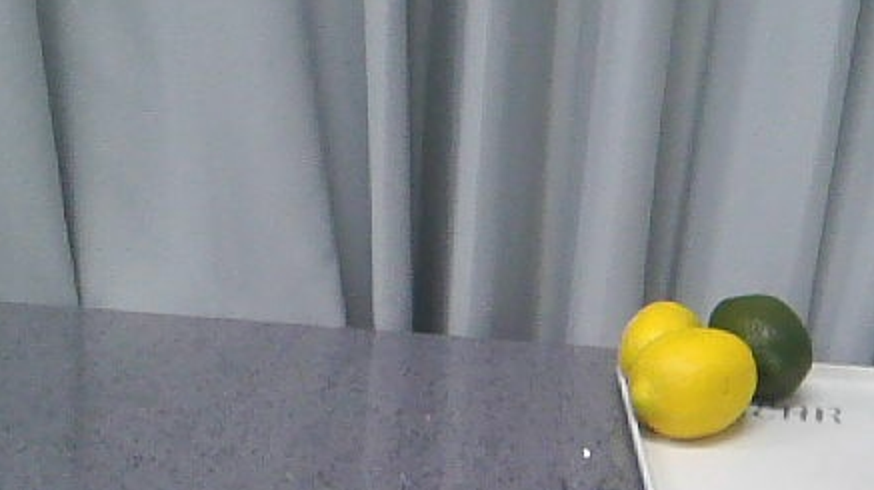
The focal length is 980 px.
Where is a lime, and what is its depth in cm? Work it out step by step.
Pixel: (763, 321)
Edges: (740, 297), (795, 387)
Apparent size = sqrt((795 - 740)^2 + (387 - 297)^2) = 105 px
Real size: about 7.0 cm
Distance = focal length * real size / apparent size = 980 * 7.0 / 105 = 65.3 cm
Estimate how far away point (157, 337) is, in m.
0.675
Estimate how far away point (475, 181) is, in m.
0.723
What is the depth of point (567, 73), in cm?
73.2
